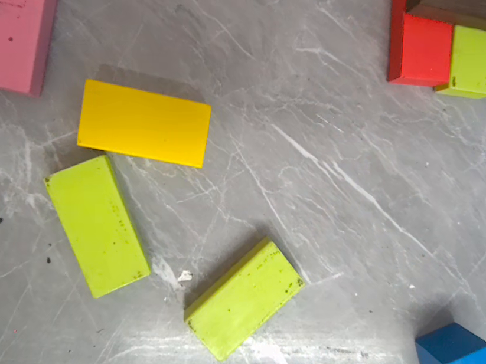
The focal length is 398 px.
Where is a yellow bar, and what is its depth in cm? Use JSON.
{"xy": [143, 123], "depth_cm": 19.4}
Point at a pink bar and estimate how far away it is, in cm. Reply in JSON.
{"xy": [12, 15], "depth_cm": 18.0}
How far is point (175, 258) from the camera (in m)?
0.216
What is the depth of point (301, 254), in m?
0.229
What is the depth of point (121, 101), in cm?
19.2
